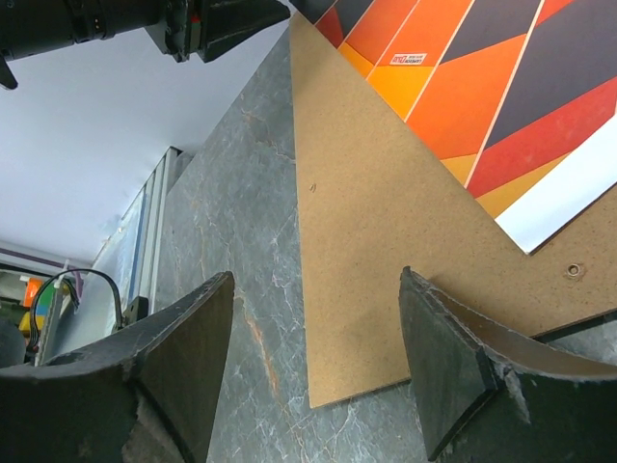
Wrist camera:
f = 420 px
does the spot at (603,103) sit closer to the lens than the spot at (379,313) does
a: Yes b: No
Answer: a: Yes
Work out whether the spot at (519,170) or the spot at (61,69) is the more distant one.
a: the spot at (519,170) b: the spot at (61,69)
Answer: b: the spot at (61,69)
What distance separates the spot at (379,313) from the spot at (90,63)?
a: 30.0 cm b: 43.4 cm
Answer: b: 43.4 cm
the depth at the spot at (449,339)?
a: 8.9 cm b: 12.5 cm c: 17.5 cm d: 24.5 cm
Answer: a: 8.9 cm
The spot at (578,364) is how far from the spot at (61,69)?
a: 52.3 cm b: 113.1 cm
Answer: a: 52.3 cm
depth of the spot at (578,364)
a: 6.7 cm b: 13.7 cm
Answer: a: 6.7 cm
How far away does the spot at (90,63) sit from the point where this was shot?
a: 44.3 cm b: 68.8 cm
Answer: a: 44.3 cm
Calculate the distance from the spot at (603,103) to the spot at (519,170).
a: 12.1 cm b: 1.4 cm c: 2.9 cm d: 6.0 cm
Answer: c: 2.9 cm
